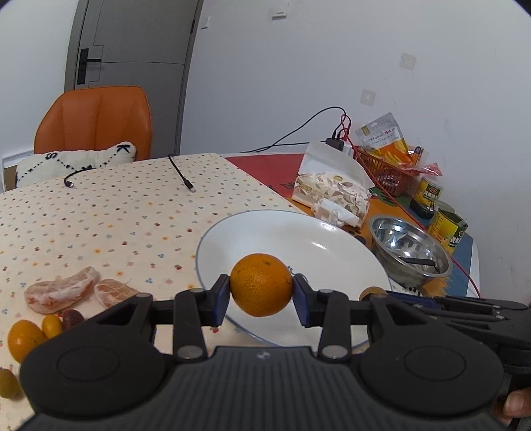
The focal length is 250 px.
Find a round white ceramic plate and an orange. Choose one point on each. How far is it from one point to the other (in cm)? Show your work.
Round white ceramic plate: at (332, 259), depth ~ 29.8 cm
Orange: at (261, 280), depth ~ 13.7 cm
Gap in the image plane ~ 8.9 cm
Depth gap = 29.8 - 13.7 = 16.1 cm
Straight-line distance = sqrt(gap in the image plane**2 + depth gap**2) = sqrt(8.9**2 + 16.1**2) = 18.4 cm
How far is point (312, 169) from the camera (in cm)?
42.8
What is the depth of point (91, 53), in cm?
95.9
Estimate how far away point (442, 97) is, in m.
0.530
